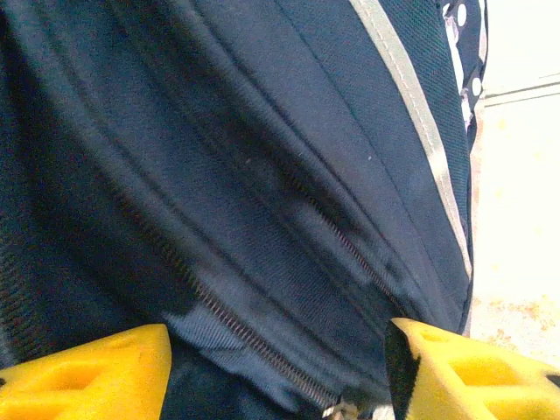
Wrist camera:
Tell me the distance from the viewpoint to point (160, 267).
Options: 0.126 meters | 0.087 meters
0.087 meters
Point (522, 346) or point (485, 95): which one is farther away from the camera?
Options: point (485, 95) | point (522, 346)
point (485, 95)
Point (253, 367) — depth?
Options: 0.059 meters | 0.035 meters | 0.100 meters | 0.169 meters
0.100 meters
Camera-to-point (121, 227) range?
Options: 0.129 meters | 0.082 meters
0.082 meters
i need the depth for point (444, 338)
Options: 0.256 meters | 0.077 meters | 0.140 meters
0.077 meters
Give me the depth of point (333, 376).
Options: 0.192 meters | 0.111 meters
0.111 meters
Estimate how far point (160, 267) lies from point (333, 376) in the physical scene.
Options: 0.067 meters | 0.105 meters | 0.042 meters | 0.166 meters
0.067 meters
